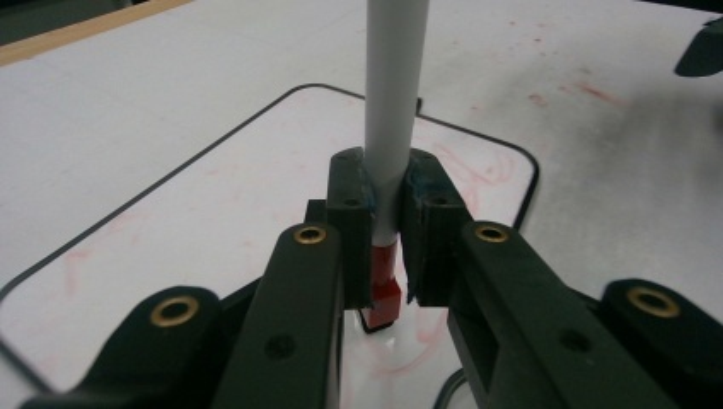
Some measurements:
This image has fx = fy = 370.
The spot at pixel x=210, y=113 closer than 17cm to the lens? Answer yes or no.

No.

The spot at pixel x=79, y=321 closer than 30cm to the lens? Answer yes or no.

Yes.

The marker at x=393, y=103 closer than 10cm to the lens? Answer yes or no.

Yes.

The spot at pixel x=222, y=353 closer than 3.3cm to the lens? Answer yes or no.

No.

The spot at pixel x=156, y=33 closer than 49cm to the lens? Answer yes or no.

Yes.

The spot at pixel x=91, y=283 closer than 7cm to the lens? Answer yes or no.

No.

